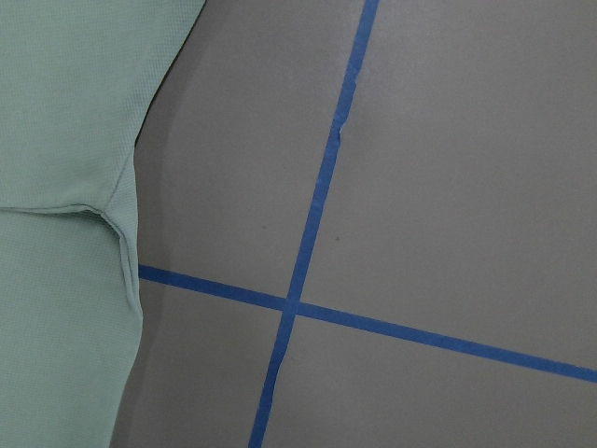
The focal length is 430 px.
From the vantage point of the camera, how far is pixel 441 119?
0.320 m

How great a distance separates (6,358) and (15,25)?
0.232m

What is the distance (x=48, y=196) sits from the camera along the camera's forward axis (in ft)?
0.971

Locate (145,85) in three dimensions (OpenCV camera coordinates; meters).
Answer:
(-0.105, -0.094, 0.296)

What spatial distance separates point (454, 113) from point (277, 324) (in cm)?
20.4

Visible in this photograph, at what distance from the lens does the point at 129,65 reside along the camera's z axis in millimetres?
298

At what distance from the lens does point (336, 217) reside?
1.043 ft

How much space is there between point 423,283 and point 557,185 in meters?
0.128

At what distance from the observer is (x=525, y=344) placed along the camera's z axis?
0.334 meters

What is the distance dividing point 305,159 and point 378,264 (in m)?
0.095

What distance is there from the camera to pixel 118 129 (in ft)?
0.956

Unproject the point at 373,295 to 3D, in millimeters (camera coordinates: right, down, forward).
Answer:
(55, 54, 323)

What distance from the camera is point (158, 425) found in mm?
315

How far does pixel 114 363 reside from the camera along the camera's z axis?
30.9 cm

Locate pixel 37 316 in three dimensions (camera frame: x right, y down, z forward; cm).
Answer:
(-18.5, 6.7, 30.4)

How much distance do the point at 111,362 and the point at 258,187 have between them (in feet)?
0.539

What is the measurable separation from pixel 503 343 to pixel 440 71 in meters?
0.212

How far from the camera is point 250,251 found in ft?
1.031
